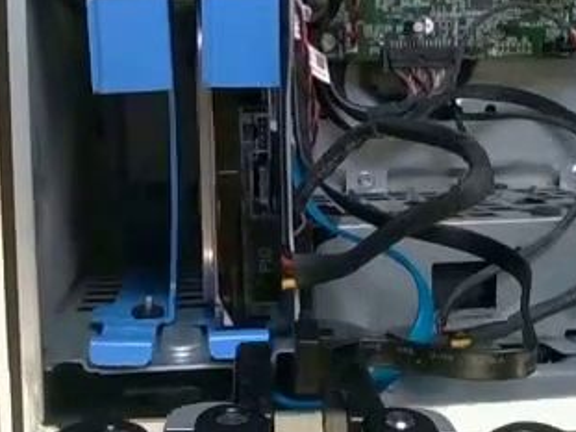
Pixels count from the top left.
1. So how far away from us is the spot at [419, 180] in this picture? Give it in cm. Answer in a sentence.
That's 35.2 centimeters.
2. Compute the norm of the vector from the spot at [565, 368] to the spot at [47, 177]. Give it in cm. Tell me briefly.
Straight line: 16.9 centimeters.
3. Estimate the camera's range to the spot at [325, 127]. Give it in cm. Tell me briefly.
Looks like 34.0 centimeters.
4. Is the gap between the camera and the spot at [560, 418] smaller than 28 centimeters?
Yes.
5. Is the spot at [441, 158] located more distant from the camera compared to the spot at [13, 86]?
Yes.
